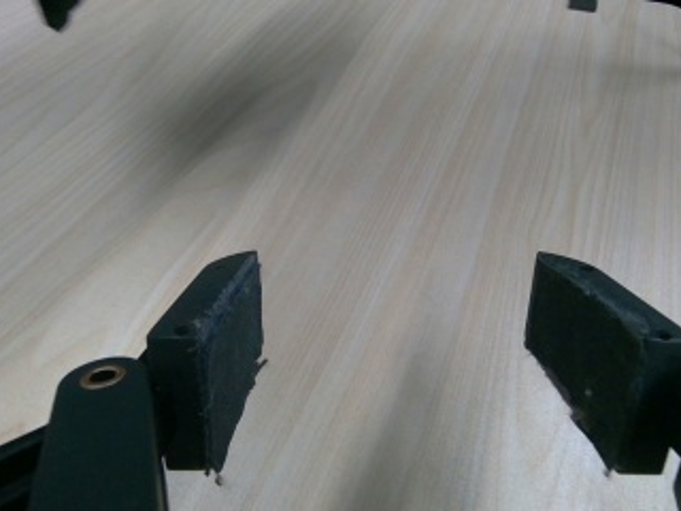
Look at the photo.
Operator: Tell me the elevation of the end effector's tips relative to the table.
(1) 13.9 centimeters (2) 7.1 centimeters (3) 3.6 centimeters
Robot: 2
